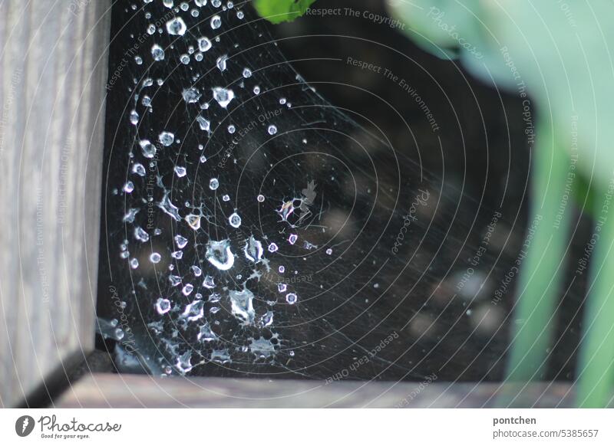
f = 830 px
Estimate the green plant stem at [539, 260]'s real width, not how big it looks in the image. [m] The width of the green plant stem at [539, 260] is 0.013 m.
